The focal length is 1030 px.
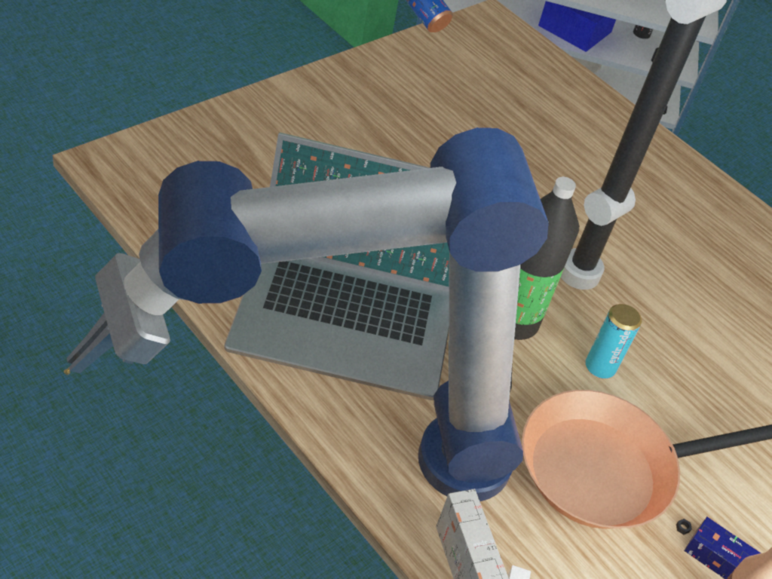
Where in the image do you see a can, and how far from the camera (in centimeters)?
[613,341], 161.5 centimeters

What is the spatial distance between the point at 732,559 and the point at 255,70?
7.636 ft

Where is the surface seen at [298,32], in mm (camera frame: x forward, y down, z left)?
(3478, -863, 293)

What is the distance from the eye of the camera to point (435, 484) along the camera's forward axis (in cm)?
148.9

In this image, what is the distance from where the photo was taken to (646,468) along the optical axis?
157.7cm

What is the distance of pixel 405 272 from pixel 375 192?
0.65m

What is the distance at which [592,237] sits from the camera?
5.718 ft

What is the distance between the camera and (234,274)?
43.65 inches

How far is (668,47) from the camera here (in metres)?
1.47

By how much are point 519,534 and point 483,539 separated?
136 mm

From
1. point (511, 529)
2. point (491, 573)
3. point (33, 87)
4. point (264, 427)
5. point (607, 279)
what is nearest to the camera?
point (491, 573)

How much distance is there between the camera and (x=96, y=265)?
2663 millimetres

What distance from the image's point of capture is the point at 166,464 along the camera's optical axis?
2.31 metres

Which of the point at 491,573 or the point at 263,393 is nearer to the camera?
the point at 491,573

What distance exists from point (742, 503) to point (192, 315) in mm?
897

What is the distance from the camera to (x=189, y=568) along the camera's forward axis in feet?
7.07

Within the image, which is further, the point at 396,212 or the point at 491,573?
the point at 491,573

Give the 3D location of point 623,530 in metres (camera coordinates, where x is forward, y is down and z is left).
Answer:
(1.502, 0.350, -0.345)
